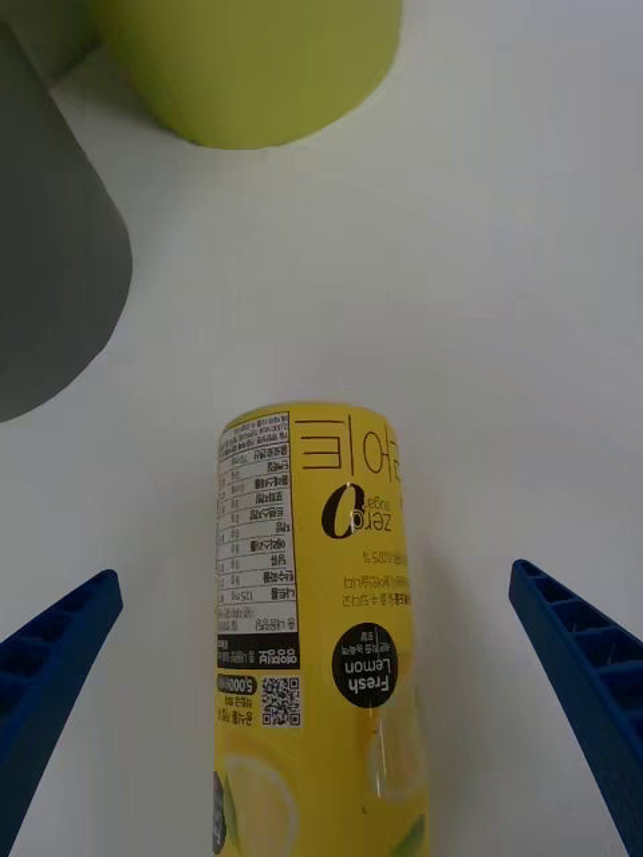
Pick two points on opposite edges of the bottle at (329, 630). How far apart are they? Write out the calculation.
Real span ~ 5.8 cm
Endpoints: (217, 630), (411, 630)
Span in pixels = 411 - 217 = 194 px
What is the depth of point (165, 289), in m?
0.27
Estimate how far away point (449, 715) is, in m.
0.18
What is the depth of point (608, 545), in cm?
18.4
